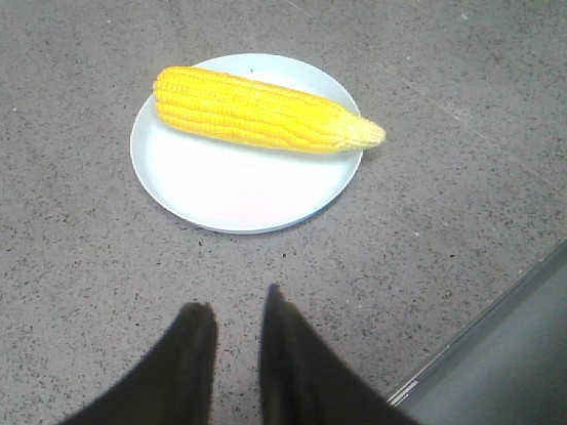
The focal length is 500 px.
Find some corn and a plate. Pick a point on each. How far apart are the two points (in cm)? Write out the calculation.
Corn: pixel (201, 101), depth ≈ 38.1 cm
Plate: pixel (233, 188), depth ≈ 38.5 cm
Difference in the image plane ≈ 7.0 cm
Depth difference = 38.5 - 38.1 = 0.4 cm
Total distance = sqrt(difference in the image plane^2 + depth difference^2) = sqrt(7.0^2 + 0.4^2) = 7.0 cm
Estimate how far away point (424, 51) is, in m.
0.461
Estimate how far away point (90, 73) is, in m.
0.475
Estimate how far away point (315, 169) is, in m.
0.391
